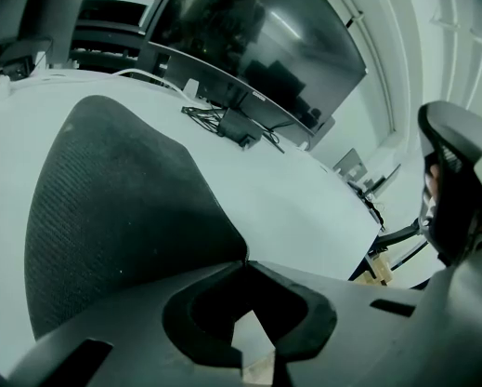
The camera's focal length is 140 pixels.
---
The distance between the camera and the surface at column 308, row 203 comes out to 28cm.
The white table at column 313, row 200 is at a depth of 31cm.
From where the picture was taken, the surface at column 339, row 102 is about 41cm away.
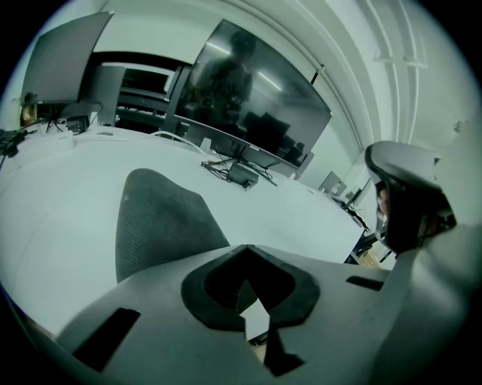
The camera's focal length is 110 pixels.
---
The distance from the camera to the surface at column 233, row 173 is 31cm.
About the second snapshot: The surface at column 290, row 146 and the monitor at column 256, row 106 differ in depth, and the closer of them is the monitor at column 256, row 106.
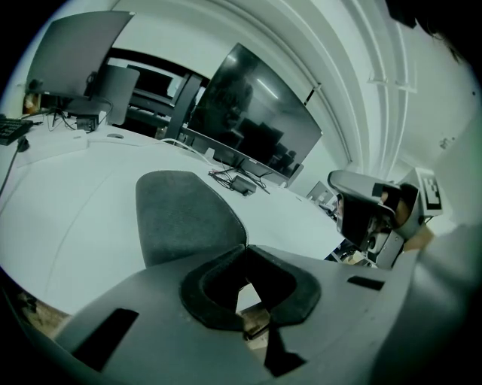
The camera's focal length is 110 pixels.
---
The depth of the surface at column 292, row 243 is 32cm.
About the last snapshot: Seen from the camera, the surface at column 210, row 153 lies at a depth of 53cm.
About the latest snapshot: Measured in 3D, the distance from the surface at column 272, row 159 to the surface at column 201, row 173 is 35cm.
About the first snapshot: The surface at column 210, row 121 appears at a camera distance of 30cm.
